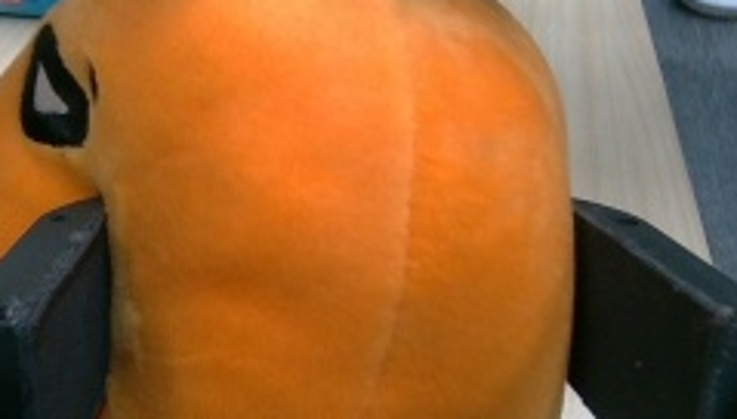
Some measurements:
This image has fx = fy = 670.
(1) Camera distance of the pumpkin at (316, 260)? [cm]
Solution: Depth: 6.6 centimeters.
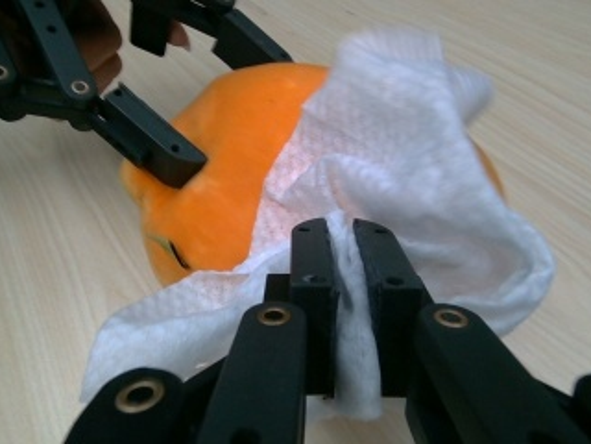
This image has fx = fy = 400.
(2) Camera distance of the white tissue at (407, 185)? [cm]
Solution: Depth: 10.4 centimeters.
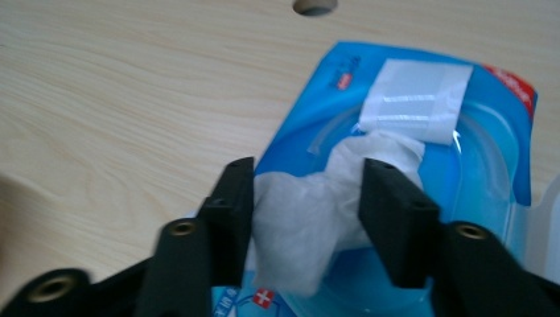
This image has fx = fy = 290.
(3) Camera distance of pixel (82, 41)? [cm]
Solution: Depth: 32.5 centimeters.
